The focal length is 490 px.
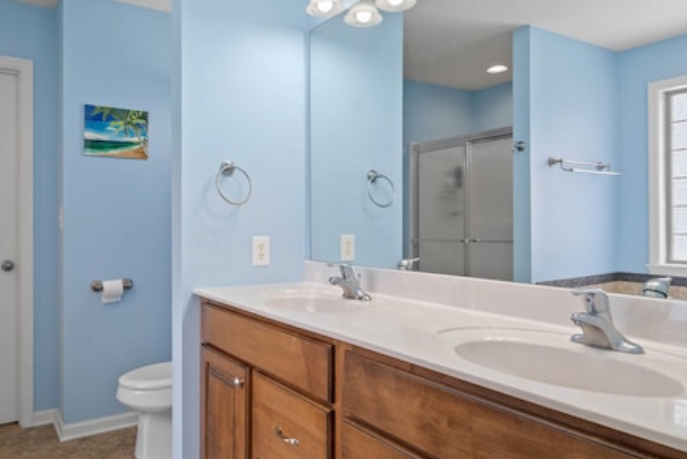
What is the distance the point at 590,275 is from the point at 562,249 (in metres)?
0.11

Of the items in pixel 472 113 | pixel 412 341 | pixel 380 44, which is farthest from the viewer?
pixel 380 44

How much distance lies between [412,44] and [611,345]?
1.27 meters

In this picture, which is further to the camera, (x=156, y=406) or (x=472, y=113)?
(x=156, y=406)

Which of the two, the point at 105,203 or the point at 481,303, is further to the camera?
the point at 105,203

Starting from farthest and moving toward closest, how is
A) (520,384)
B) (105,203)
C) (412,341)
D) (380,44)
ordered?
1. (105,203)
2. (380,44)
3. (412,341)
4. (520,384)

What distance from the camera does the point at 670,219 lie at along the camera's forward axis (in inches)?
49.3

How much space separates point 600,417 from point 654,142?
0.79 metres

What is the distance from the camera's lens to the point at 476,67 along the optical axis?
5.54ft

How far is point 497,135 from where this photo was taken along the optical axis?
1.65 m

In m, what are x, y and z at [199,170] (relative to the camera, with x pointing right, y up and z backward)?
(-0.60, 0.24, -1.97)

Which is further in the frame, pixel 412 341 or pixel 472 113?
pixel 472 113

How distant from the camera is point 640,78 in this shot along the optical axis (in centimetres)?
129

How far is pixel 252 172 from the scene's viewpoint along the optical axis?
2.13 m

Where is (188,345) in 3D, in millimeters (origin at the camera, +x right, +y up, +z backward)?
(-638, -474, -1961)

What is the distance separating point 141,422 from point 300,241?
3.92 ft

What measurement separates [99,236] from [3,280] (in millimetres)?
630

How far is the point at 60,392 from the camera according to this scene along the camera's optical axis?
266 cm

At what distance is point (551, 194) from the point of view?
150 cm

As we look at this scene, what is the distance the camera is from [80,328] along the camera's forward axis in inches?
102

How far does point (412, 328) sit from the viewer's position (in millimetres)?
1331

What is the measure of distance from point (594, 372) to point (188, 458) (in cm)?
156

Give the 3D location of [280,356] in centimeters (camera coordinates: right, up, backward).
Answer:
(-19, -38, -147)
